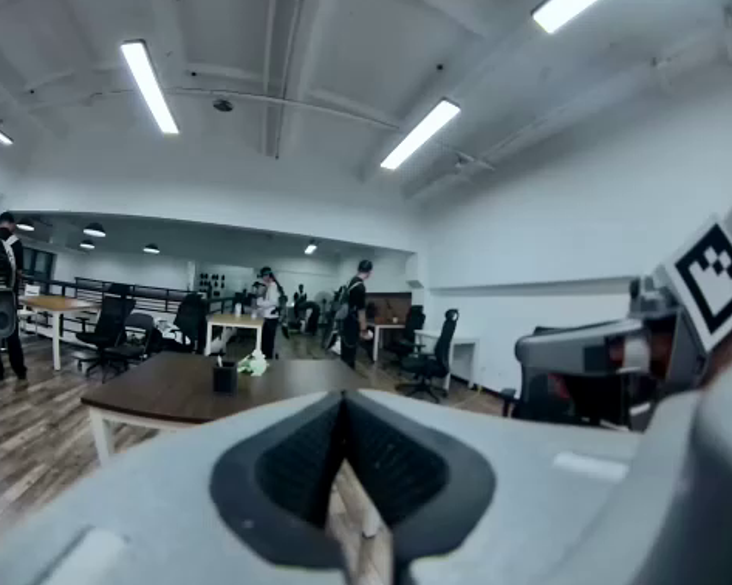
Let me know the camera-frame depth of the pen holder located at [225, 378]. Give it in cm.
81
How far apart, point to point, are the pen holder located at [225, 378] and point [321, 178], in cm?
352
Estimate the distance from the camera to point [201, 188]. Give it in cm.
275
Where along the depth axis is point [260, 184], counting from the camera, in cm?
312
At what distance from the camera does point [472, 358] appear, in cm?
329
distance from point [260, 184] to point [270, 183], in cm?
15
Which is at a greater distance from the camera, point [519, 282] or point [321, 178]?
point [321, 178]
